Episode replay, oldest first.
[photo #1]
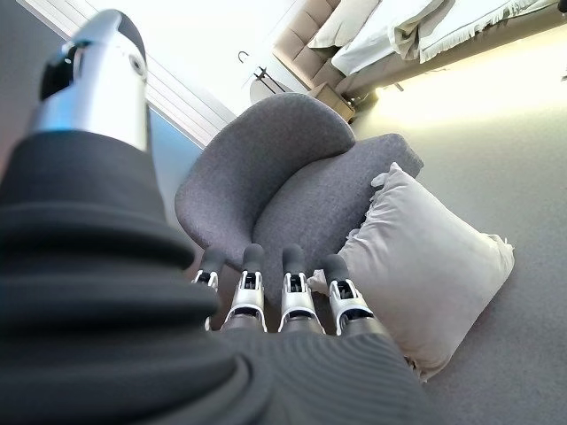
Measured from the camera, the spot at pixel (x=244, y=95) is 7ft away.
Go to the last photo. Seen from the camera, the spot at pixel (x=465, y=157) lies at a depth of 4ft.
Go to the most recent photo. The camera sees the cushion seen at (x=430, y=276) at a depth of 2ft.
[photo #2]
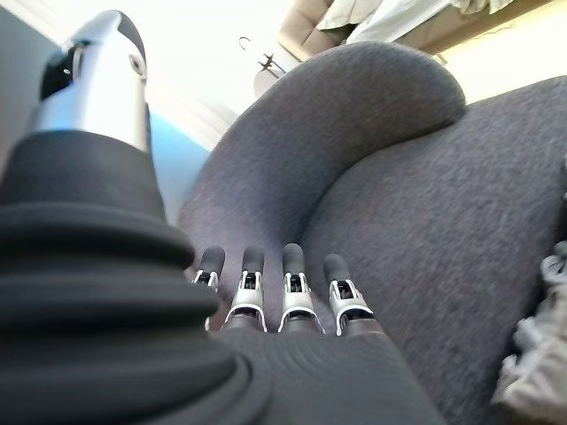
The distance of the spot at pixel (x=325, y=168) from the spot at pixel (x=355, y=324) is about 3ft.
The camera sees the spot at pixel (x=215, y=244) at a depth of 2ft.
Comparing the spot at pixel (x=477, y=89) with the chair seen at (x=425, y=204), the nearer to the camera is the chair seen at (x=425, y=204).
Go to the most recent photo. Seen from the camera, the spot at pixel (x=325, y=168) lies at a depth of 3ft.
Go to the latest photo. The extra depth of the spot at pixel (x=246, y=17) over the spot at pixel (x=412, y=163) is 4ft.
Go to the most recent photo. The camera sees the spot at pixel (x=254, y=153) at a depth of 3ft.
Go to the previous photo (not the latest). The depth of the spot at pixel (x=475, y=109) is 4ft.
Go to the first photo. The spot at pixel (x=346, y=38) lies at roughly 7ft from the camera.
